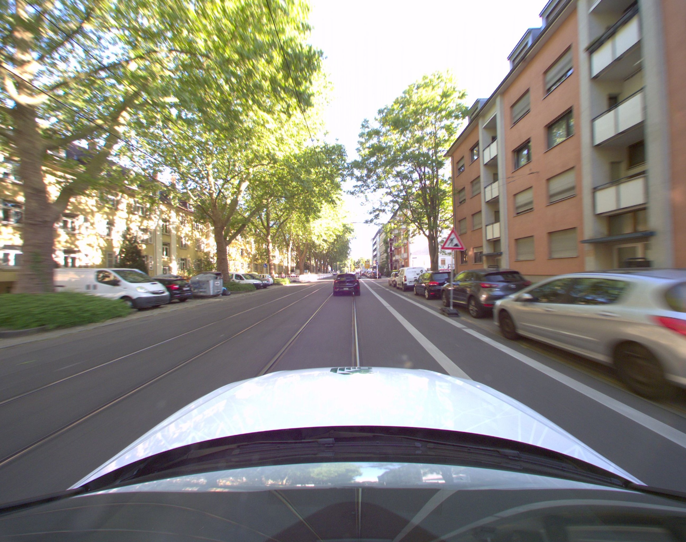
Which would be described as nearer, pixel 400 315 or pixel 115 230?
pixel 400 315

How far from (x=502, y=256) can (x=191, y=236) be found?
37946 mm

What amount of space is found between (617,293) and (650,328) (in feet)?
2.00

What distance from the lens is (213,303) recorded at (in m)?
14.5

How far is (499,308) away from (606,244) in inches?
357

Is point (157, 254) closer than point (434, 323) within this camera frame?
No

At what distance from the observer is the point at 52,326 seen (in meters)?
7.53

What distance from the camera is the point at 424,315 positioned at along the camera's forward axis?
8763 millimetres

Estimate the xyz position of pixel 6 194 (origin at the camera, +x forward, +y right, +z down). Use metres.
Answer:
(16.87, -22.43, -4.89)

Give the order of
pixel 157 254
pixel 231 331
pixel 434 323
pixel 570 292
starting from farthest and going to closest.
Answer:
pixel 157 254 > pixel 434 323 > pixel 231 331 > pixel 570 292

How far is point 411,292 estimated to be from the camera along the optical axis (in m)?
18.1

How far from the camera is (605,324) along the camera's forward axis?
138 inches

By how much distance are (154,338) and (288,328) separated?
10.7 feet

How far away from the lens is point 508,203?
1737cm

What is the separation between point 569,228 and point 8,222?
35.4 meters

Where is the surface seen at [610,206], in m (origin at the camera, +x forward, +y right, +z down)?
(10.37, 10.60, -2.53)

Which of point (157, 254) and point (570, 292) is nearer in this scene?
point (570, 292)

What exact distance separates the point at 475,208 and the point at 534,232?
301 inches

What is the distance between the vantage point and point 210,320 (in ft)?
28.4

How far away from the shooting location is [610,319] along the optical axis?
344 centimetres

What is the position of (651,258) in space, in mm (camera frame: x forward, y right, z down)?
(8931, 10567, -367)

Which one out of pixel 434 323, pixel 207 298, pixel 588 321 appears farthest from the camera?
pixel 207 298

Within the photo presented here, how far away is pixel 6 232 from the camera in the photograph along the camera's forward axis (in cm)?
1681
